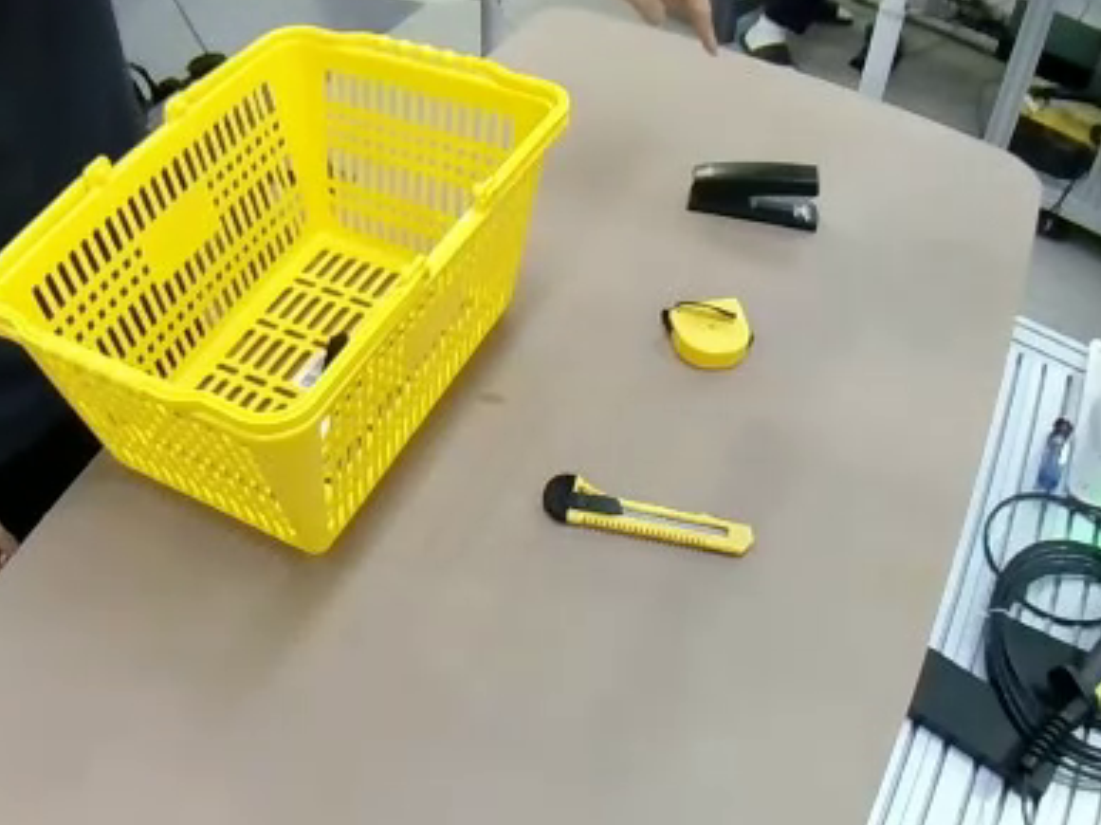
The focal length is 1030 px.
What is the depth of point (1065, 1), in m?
2.173
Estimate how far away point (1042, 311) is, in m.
2.097
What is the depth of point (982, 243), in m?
0.884
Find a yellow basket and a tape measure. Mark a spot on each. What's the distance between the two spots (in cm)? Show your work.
Yellow basket: pixel (254, 300), depth ≈ 78.7 cm
Tape measure: pixel (709, 337), depth ≈ 76.8 cm
Offset in the image plane ≈ 36.0 cm
Depth offset = 78.7 - 76.8 = 1.9 cm
Straight-line distance = √(offset in the image plane² + depth offset²) = √(36.0² + 1.9²) = 36.1 cm
